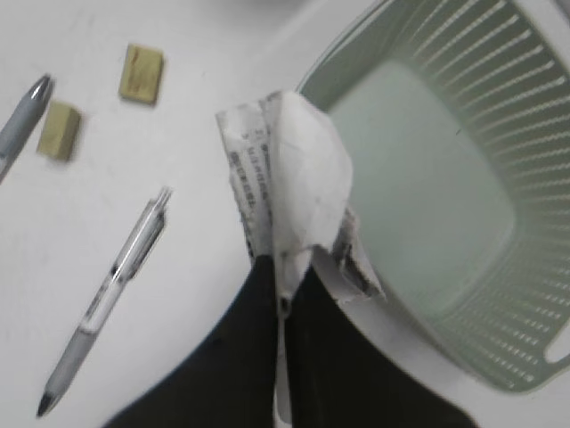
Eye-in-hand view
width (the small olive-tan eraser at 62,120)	1.8 cm.
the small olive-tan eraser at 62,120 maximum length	3.2 cm.
